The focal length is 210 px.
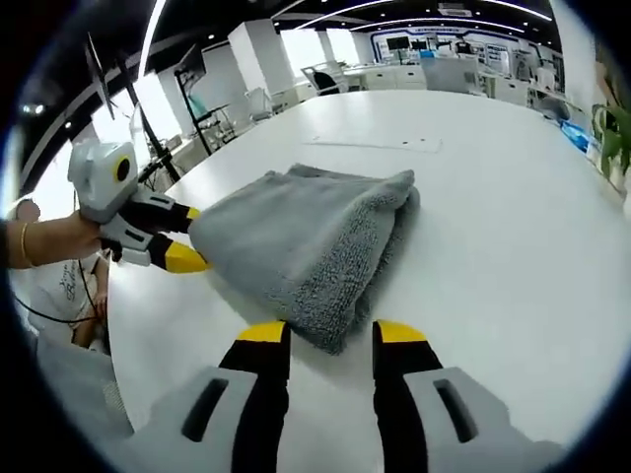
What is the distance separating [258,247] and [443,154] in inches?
11.28

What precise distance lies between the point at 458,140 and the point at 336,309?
0.35m

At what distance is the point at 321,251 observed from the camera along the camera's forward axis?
12.4cm

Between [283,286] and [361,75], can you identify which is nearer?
[283,286]

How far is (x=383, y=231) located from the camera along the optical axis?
0.14m

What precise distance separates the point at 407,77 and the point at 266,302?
8.740 ft

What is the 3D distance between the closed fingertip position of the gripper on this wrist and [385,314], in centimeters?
3.5

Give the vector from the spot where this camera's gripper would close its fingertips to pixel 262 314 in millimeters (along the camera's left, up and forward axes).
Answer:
(66, -18, 38)

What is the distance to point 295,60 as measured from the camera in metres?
3.81

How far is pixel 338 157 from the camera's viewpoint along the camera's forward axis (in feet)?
1.09

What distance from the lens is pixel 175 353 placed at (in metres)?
0.15

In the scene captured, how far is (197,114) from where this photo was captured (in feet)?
4.58

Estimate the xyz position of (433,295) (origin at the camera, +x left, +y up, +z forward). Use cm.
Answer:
(-8.2, -4.9, 13.8)

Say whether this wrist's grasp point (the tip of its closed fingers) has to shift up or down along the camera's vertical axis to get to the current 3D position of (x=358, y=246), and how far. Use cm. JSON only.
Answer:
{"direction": "up", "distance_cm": 4.5}

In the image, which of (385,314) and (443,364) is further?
(385,314)

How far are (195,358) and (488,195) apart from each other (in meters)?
0.36

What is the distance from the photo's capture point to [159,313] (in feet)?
0.63

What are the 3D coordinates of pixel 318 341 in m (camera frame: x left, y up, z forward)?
(0.004, -0.062, 0.105)

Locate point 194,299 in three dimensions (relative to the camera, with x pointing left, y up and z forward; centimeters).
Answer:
(15.1, -7.9, 19.7)

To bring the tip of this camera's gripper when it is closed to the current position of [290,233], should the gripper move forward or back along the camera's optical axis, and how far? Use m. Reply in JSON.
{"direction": "forward", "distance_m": 0.029}

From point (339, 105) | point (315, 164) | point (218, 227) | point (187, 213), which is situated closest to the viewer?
point (218, 227)

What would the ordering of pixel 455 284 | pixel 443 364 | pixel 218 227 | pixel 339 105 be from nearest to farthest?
pixel 443 364, pixel 455 284, pixel 218 227, pixel 339 105

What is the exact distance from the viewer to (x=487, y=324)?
105 millimetres

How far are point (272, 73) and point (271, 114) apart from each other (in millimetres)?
1562

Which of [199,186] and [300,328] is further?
[199,186]

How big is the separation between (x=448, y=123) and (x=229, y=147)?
27.38 inches

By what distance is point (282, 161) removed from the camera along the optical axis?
0.39m
